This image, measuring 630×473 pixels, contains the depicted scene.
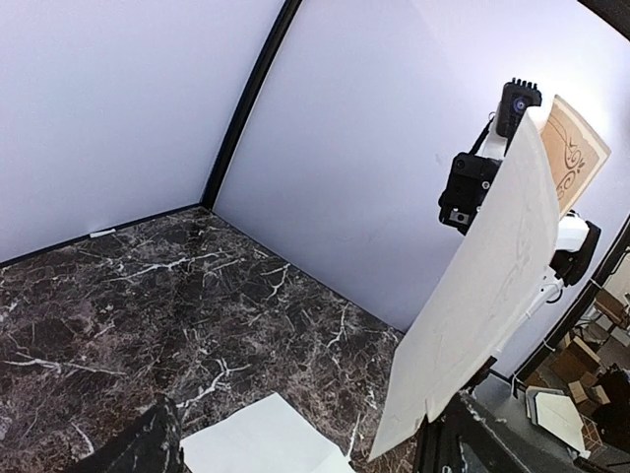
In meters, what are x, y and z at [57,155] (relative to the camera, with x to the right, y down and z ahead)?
(-0.411, -0.136, 0.441)

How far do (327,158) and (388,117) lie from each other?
0.181m

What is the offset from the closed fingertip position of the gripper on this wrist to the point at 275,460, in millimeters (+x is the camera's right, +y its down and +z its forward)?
(-43, 228, 272)

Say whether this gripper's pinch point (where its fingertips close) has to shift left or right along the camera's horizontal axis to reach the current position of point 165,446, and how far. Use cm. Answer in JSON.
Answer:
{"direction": "left", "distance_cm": 4.4}

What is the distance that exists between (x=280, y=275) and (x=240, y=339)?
0.248 metres

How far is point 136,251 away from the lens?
602 millimetres

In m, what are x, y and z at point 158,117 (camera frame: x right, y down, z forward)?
(-0.303, -0.246, 0.619)

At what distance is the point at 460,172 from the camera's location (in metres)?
0.270

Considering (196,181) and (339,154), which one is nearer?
(339,154)

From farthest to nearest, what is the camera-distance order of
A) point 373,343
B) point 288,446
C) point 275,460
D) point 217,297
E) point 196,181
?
point 196,181 > point 373,343 > point 217,297 > point 288,446 > point 275,460

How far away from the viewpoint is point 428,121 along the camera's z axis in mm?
707

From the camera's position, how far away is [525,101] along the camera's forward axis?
0.746ft

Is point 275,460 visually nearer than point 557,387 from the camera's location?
Yes

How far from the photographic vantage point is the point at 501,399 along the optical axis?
67.3cm

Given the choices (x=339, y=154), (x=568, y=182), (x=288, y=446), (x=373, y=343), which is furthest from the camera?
(x=339, y=154)

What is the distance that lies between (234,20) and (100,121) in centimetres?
37.2

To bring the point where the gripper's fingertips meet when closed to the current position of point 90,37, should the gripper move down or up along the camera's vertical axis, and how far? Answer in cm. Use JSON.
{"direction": "up", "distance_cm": 35.6}

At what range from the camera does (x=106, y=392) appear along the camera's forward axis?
1.115ft

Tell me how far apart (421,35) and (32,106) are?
78.3 cm

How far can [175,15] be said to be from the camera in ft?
1.617

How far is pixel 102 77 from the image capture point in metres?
0.444

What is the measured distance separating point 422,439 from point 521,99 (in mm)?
529

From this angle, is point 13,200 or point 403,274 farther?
point 403,274

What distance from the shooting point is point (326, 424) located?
456 millimetres

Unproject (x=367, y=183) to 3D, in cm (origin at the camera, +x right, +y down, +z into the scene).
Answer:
(14.6, -13.0, 79.9)

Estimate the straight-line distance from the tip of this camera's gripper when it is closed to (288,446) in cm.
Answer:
37.3

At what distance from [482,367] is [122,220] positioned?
0.797 meters
